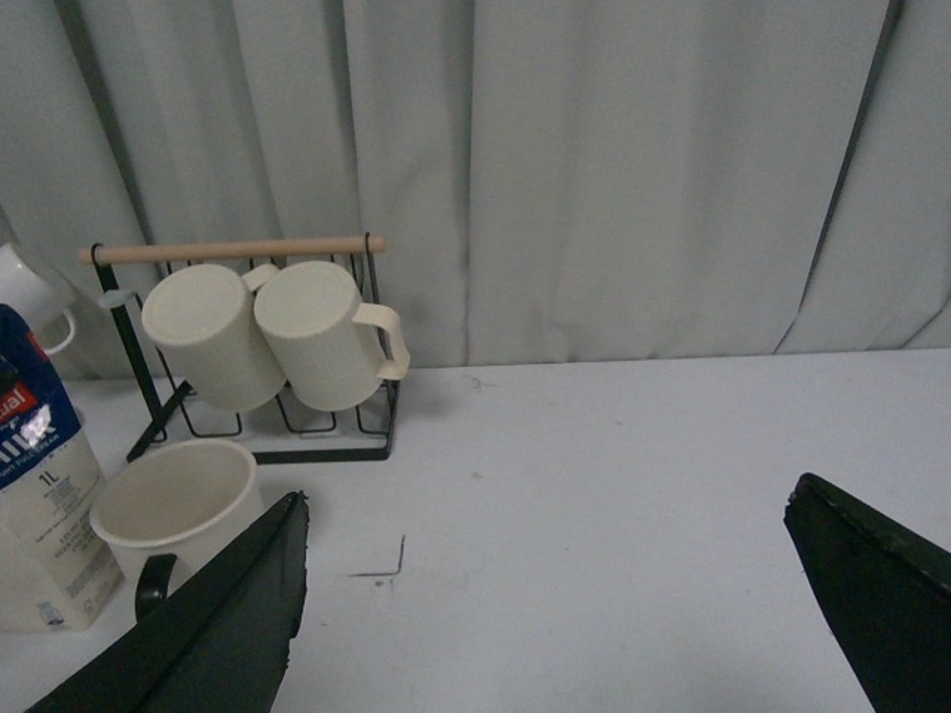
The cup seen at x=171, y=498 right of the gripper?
No.
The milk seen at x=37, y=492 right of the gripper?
No.
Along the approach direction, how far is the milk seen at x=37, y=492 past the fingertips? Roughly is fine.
Looks like 17cm.
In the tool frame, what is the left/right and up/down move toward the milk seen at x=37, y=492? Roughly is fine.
You'd move 26cm left and 16cm down.
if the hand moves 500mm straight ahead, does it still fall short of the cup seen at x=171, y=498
No.
